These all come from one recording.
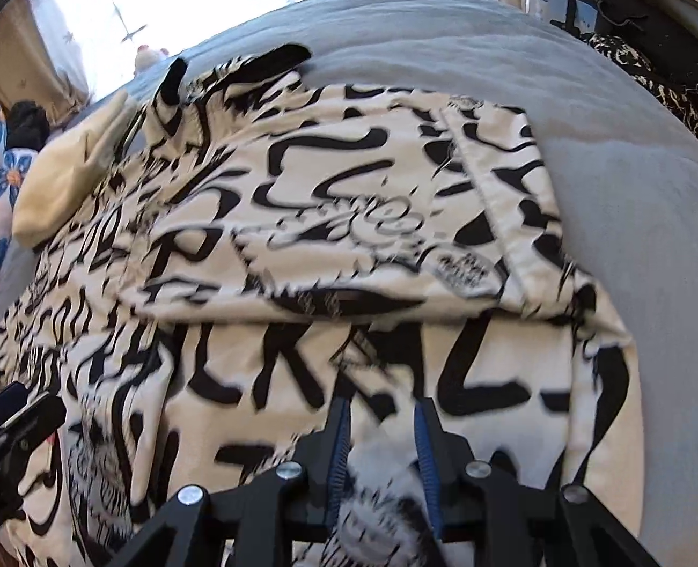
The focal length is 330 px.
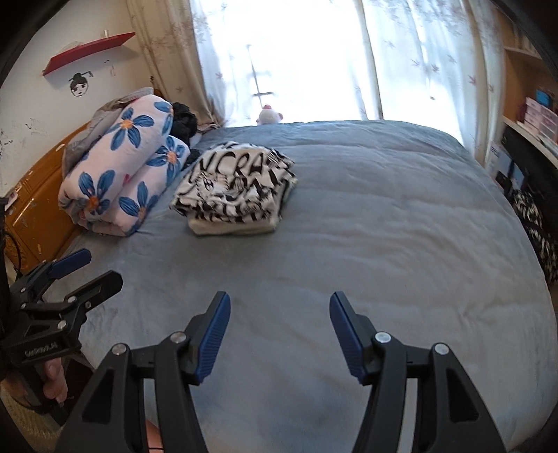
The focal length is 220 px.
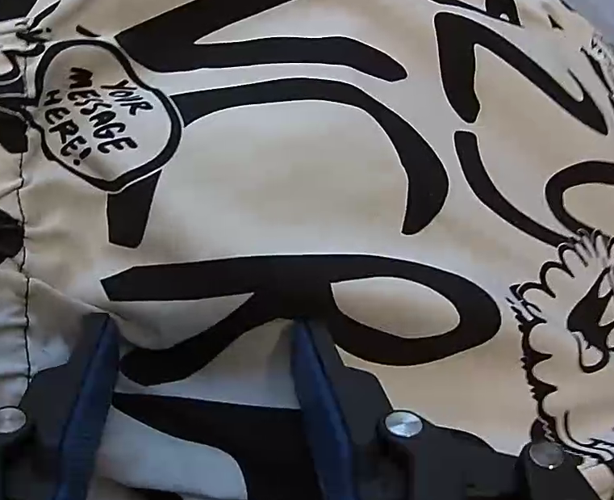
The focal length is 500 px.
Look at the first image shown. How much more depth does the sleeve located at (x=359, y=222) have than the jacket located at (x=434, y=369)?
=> 2.5 inches.
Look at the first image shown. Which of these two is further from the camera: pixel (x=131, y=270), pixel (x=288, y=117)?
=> Pixel (x=288, y=117).
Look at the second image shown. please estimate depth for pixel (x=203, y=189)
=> 21.4 inches.
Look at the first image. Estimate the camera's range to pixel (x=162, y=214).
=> 11.6 inches.
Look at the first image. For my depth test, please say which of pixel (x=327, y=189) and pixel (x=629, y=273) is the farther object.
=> Pixel (x=327, y=189).
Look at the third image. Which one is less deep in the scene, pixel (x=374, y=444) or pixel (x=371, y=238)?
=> Pixel (x=374, y=444).
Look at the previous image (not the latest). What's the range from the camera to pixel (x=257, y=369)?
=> 13.0 inches.
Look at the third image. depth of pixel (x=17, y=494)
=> 2.3 inches.
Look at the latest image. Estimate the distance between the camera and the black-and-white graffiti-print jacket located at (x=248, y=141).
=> 5.2 inches.
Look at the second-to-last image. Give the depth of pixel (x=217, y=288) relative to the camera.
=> 18.6 inches.
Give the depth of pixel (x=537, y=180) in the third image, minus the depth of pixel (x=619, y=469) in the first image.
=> 3.9 inches.
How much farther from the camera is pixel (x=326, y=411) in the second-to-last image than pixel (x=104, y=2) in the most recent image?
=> 5.0 inches.
